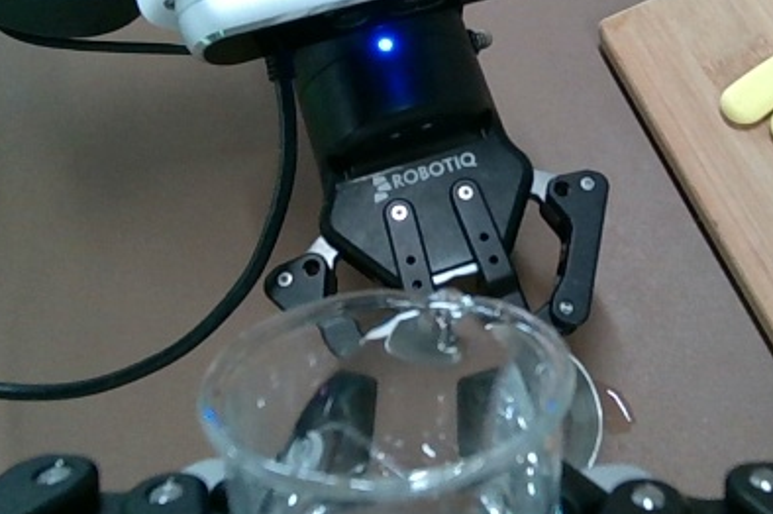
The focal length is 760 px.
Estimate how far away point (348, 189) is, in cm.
25.3
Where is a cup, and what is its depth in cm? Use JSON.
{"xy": [383, 422], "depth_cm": 16.0}
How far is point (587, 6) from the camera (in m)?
0.433
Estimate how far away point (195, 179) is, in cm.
43.8
